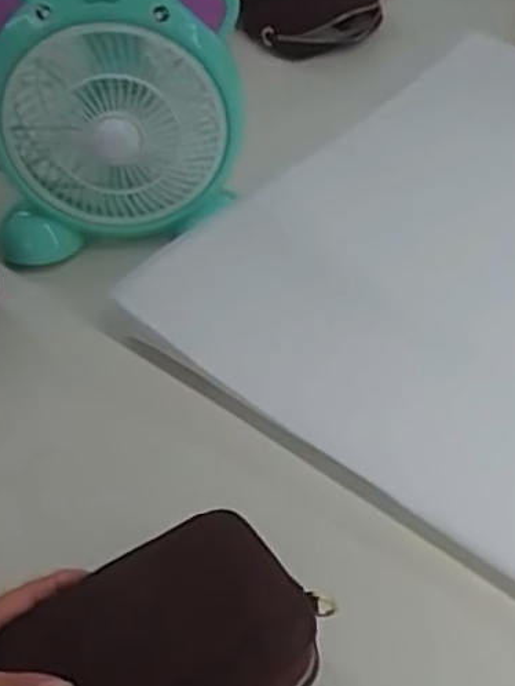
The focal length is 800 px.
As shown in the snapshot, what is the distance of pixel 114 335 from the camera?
28.41 inches

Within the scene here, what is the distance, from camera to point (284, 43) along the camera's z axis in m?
1.003

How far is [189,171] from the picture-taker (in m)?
0.738

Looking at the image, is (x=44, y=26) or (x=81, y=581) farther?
(x=44, y=26)

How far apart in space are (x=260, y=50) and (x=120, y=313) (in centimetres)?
47.8

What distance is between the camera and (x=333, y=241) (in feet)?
2.774

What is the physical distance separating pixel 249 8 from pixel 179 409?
0.558 metres

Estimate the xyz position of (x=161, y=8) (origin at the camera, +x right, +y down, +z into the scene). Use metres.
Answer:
(-0.077, -0.270, 0.636)

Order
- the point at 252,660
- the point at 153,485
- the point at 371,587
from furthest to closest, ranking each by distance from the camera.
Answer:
the point at 153,485, the point at 371,587, the point at 252,660

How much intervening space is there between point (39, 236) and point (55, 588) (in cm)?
37.1

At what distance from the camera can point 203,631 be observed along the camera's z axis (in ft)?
1.607

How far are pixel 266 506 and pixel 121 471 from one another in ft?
0.423

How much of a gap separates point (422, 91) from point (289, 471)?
0.522 metres

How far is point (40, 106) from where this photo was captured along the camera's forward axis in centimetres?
72.1

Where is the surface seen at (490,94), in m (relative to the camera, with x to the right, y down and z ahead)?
(0.279, -0.297, 0.928)

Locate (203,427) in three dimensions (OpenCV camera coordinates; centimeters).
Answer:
(-4.5, 7.0, 67.2)

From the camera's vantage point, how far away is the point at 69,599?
19.98 inches

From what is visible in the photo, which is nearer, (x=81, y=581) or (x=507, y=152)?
(x=81, y=581)

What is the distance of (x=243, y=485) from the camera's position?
0.660 meters

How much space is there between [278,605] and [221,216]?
40.8 cm

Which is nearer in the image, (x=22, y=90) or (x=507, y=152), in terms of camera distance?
(x=22, y=90)

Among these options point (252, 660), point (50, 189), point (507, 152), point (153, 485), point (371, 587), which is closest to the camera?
point (252, 660)

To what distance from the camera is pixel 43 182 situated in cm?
75.5
